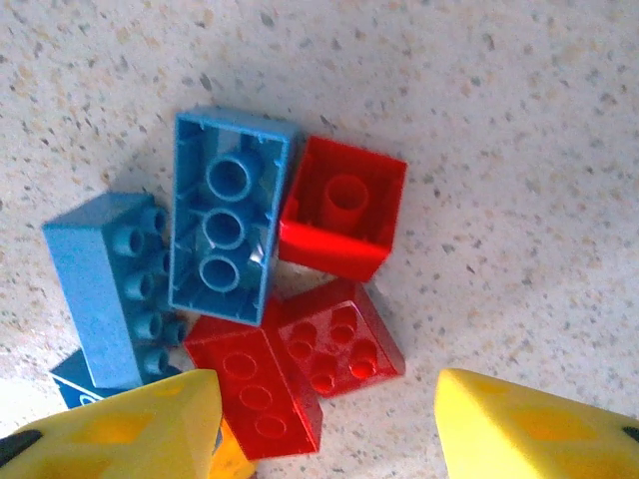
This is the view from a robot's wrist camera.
Prompt: To swap the red lego @ (337, 222) and the blue brick @ (234, 154), which way should someone at the camera slide the red lego @ (337, 222), left or right?
Response: left

Prompt: Which direction should the blue brick @ (234, 154) be nudged, right or left, to bring it sideways toward the red lego @ (337, 222) in the picture?
Response: right

